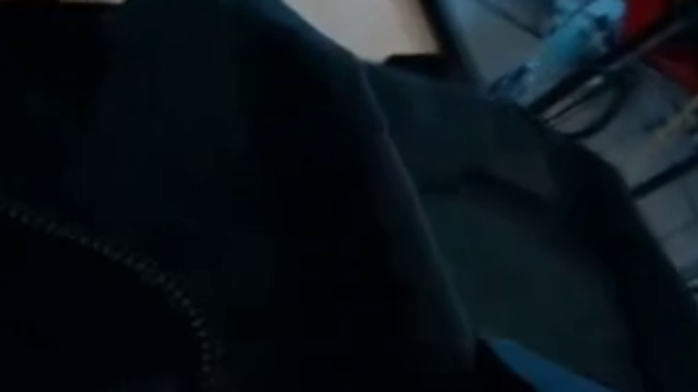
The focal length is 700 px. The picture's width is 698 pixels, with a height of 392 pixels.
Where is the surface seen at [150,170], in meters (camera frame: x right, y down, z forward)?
(-0.033, -0.004, 0.114)

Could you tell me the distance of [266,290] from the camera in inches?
4.17

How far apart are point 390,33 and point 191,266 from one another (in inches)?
19.09

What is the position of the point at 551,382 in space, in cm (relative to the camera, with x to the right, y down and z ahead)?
(2.5, 2.3, 8.9)

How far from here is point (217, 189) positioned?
0.112 m

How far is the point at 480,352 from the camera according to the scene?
10.1 cm

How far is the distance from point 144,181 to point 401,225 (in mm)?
43

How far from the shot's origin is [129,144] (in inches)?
4.59

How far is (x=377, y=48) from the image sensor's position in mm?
539

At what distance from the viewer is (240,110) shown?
119 mm

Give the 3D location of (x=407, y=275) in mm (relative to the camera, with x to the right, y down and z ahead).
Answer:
(8, 11, 101)

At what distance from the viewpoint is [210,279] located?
105mm

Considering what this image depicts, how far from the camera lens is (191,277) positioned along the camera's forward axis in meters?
0.105

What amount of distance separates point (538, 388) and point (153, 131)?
7.3 cm

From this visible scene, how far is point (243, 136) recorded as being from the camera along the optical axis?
11.7 centimetres

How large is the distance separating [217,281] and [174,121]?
0.030 m
